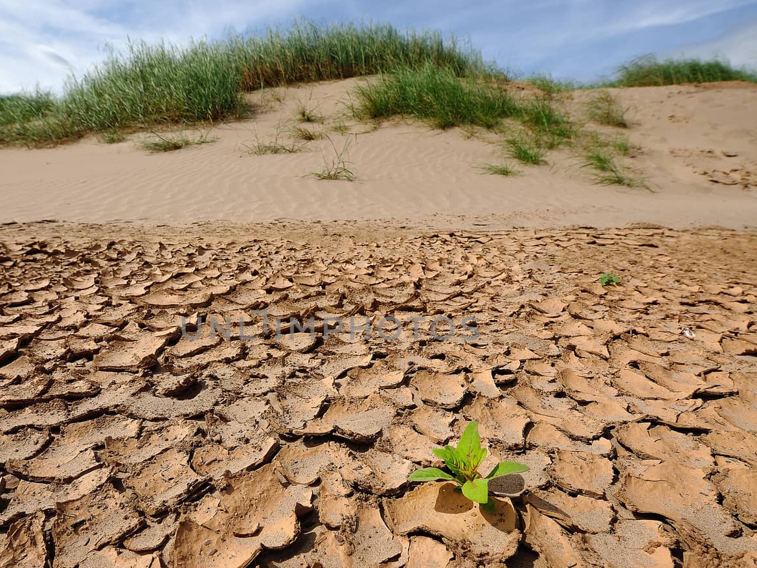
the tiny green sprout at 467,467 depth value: 17.2 in
